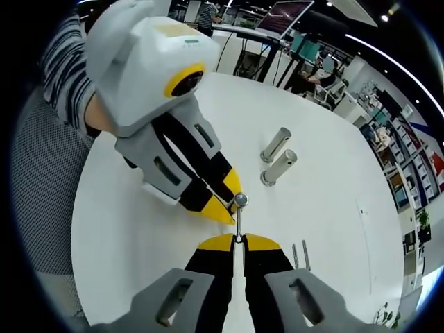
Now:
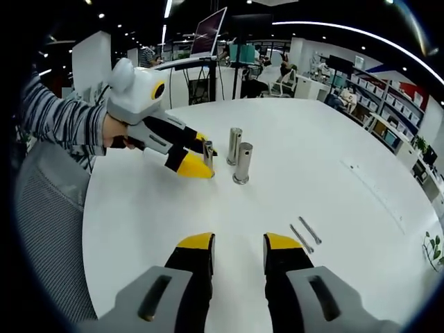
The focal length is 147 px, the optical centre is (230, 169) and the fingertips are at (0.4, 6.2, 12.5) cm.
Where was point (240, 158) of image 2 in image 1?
[280, 164]
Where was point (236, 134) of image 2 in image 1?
[284, 136]
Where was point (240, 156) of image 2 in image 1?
[281, 162]
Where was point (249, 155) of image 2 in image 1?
[289, 165]
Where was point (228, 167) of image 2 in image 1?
[260, 162]
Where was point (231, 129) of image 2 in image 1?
[281, 128]
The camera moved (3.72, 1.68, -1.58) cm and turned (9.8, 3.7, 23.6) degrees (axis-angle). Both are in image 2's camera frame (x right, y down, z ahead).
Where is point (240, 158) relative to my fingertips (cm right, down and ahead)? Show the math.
Match in image 1: (280, 164)
Lens distortion: small
Without the rotation = (280, 164) rotated by (-9.8, -3.7, -23.6) degrees = (269, 171)
Disparity in x = 269 − 240 = 29 px
Pixels from centre = 269 − 230 = 39 px
Depth = (focal length × move right − pixels from centre × move ahead) ÷ disparity = (147 × 3.72 − 39 × (-1.58)) ÷ 29 = (546.84 − (-61.62)) ÷ 29 = 608.46 ÷ 29 = 21.0 cm
Right of the camera = (x − centre x) × depth ÷ focal length = (240 − 230) × 21.0 ÷ 147 = 1.4 cm
Down from the camera = (y − centre y) × depth ÷ focal length = (158 − 169) × 21.0 ÷ 147 = -1.6 cm
From the fingertips = (right, down, depth) − fingertips = (1.4, -1.6, 21.0) − (0.4, 6.2, 12.5) = (1.0, -7.8, 8.5) cm
Between the fingers? no
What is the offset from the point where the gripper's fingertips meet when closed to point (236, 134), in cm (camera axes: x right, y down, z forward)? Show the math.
Match in image 1: (284, 136)
Lens distortion: too large to triangulate
Depth ≈ 22.5 cm
Right of the camera = (x − centre x) × depth ÷ focal length = (236 − 230) × 22.5 ÷ 147 = 0.9 cm
Down from the camera = (y − centre y) × depth ÷ focal length = (134 − 169) × 22.5 ÷ 147 = -5.4 cm
From the fingertips = (right, down, depth) − fingertips = (0.9, -5.4, 22.5) − (0.4, 6.2, 12.5) = (0.5, -11.6, 10.0) cm
Between the fingers? no
